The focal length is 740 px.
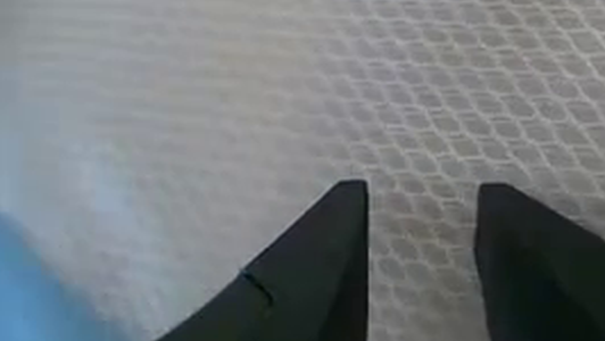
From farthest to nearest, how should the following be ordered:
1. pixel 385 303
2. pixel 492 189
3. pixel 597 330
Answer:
pixel 385 303 > pixel 492 189 > pixel 597 330

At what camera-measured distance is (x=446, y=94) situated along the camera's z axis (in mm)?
118

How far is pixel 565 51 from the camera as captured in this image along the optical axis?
110 mm

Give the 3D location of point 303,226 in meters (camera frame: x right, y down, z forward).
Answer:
(0.000, 0.006, 0.086)

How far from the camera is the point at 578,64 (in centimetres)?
10.9

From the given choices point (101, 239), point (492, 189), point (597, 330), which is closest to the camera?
point (597, 330)

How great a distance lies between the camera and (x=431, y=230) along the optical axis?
118 millimetres

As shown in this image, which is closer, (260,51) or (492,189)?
(492,189)

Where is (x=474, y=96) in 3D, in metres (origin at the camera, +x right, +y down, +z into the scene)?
(0.028, -0.012, 0.116)

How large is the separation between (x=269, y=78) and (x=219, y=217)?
0.027 metres

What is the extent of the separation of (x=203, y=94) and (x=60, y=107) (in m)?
0.035

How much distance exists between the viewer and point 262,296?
0.069 metres

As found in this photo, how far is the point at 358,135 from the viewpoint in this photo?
125 mm

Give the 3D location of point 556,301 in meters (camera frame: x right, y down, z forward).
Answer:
(0.024, 0.012, 0.070)

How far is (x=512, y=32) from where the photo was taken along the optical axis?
4.48 inches

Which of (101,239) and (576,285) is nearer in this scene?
(576,285)

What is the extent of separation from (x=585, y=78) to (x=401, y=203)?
0.035m

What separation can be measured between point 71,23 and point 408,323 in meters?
0.093

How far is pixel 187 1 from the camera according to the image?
14.3cm

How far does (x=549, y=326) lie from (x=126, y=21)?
107 millimetres

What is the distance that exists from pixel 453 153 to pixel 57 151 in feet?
0.273

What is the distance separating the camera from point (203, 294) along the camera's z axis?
0.137 m
